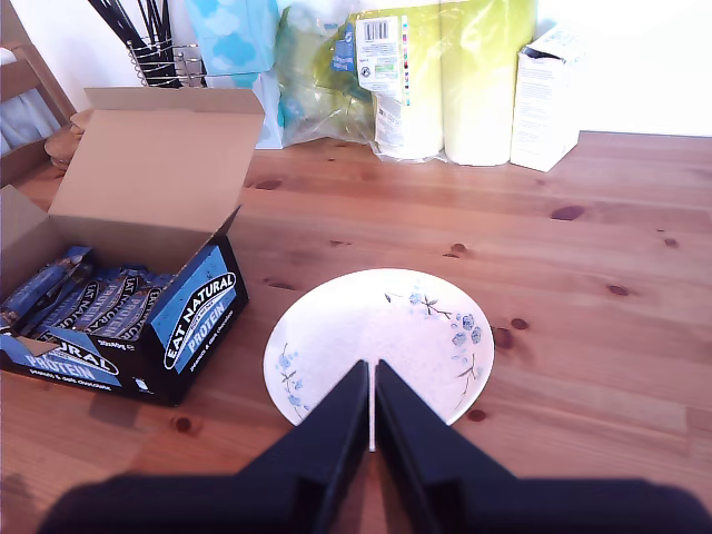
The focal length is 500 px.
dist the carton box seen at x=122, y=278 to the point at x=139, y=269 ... 20 mm
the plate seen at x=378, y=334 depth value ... 472 mm
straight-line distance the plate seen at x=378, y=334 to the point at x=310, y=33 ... 494 mm
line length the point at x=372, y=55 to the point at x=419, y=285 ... 329 mm
